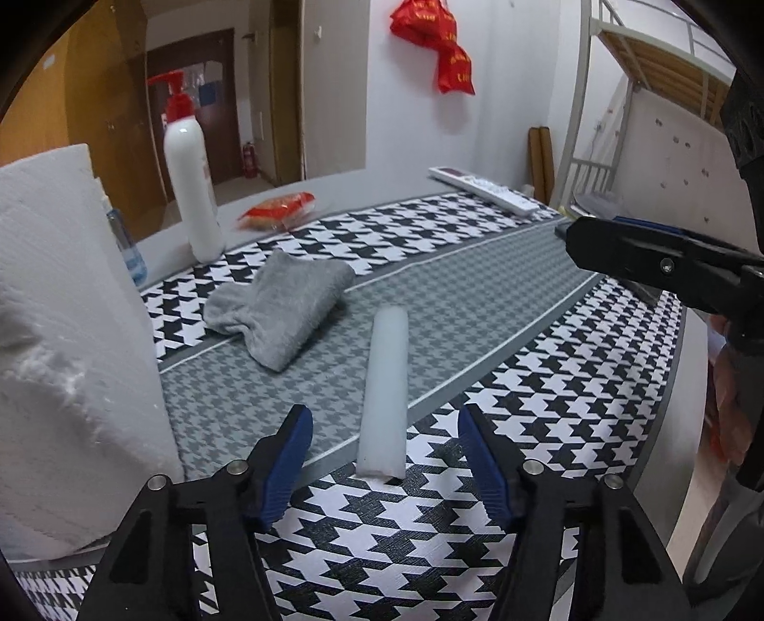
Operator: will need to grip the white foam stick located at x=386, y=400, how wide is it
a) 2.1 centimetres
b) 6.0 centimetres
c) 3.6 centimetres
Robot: a) 2.1 centimetres
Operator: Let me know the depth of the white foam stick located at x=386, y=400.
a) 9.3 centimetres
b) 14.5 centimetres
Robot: b) 14.5 centimetres
